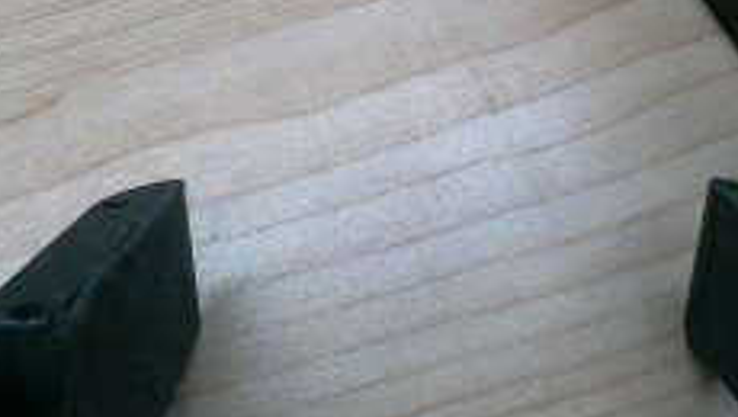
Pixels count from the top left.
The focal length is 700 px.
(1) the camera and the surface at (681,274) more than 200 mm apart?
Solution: No.
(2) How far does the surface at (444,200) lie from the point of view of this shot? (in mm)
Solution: 111 mm, roughly.
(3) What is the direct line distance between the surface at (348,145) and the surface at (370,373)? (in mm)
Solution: About 38 mm apart.
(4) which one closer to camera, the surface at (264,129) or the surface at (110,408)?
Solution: Should be the surface at (110,408).
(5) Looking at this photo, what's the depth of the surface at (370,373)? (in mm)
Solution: Looks like 98 mm.
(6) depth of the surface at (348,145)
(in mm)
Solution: Around 116 mm.
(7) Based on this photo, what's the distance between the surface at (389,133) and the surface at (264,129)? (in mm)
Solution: 21 mm or so.
